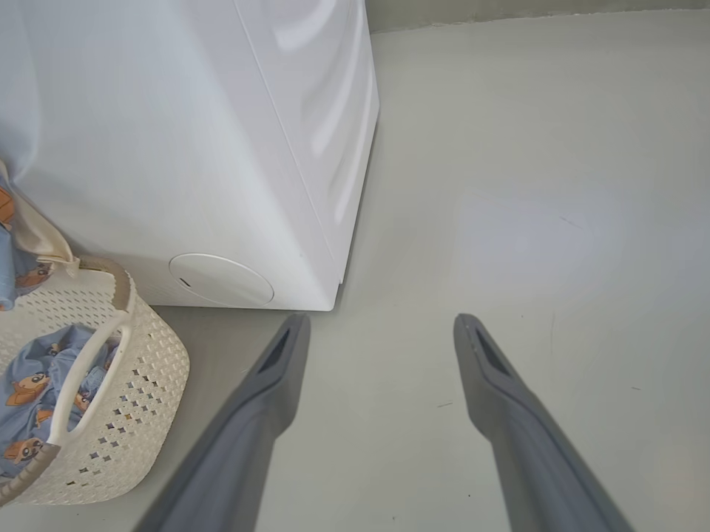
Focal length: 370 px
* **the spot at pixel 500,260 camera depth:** 44 cm.
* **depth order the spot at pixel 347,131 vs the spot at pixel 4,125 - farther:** The spot at pixel 347,131.
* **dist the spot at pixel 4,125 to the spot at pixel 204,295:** 23 cm.
